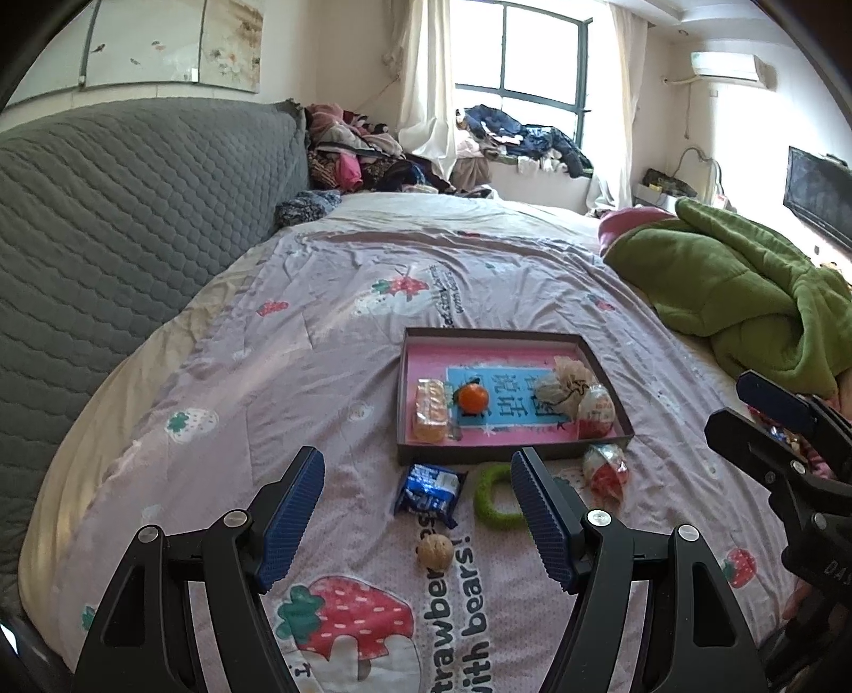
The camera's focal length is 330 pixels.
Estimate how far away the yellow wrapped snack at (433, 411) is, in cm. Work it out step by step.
True size ≈ 4.1 cm
Endpoints: (415, 411), (449, 411)
Apparent size = 449 − 415 = 34 px
Depth = focal length × true size ÷ apparent size = 330 × 4.1 ÷ 34 = 39.8 cm
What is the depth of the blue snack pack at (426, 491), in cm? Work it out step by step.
True size ≈ 5.8 cm
Endpoints: (402, 484), (458, 501)
Apparent size = √((458 − 402)² + (501 − 484)²) = 59 px
Depth = focal length × true size ÷ apparent size = 330 × 5.8 ÷ 59 = 32.4 cm
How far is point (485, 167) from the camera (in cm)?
238.2
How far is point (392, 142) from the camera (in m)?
1.763
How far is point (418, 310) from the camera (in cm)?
60.5
